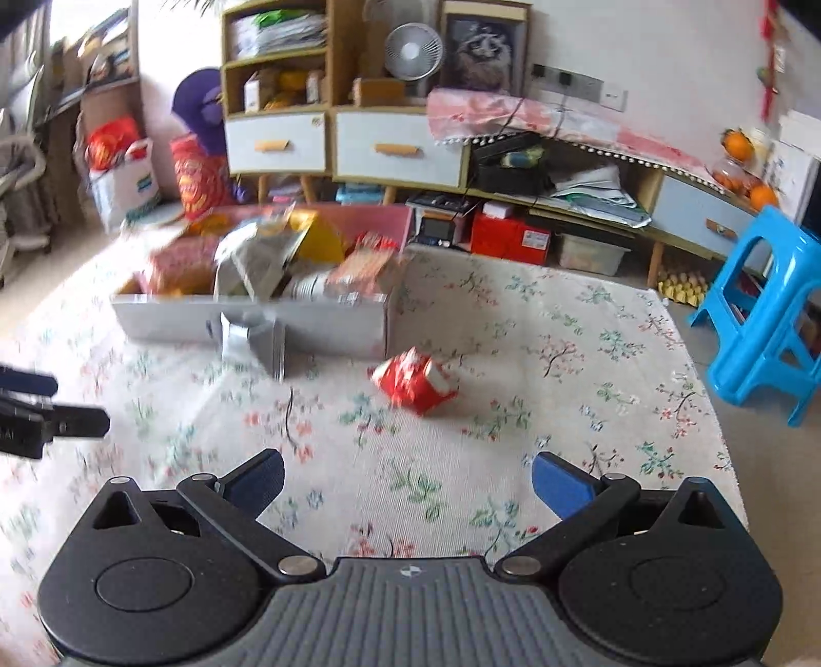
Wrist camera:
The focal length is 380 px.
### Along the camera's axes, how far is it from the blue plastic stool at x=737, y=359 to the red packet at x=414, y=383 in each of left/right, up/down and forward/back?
left: 29.9 in, then down: 0.7 in, then back: 17.5 in

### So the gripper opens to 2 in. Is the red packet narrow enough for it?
yes

